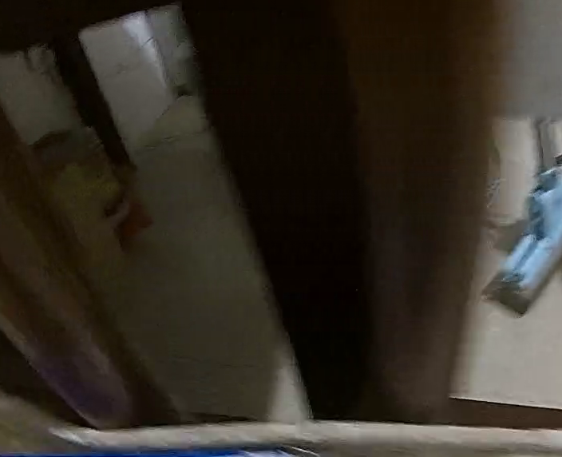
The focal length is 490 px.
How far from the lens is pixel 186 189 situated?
1.11 meters

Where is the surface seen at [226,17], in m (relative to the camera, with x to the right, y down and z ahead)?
(-0.010, -0.046, 0.098)

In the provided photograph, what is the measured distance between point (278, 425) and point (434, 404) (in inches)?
1.86

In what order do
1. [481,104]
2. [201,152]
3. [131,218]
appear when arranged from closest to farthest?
[481,104]
[131,218]
[201,152]

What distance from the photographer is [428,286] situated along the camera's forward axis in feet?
0.34

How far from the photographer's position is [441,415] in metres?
0.14

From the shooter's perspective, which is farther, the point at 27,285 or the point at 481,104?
the point at 27,285

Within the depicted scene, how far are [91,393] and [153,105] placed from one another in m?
1.45

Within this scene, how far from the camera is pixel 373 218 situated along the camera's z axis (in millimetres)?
97

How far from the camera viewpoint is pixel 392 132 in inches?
3.18

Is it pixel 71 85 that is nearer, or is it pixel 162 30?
pixel 71 85

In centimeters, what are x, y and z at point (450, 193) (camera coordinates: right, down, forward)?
(3.1, -0.7, 8.6)

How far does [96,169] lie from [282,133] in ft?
2.85

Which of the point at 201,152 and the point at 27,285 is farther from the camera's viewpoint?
the point at 201,152

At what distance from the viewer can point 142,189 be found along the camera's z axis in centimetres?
115.0

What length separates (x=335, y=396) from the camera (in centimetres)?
15.1

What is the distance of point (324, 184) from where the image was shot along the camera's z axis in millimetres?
106

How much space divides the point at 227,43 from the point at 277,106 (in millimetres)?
18

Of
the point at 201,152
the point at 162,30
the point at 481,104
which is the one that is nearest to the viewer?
the point at 481,104

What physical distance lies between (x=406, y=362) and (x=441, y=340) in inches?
0.50

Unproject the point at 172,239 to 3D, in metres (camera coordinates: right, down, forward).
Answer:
(-0.217, 0.019, 0.976)

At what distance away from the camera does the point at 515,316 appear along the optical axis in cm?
71.9

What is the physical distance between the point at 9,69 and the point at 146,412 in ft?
3.38
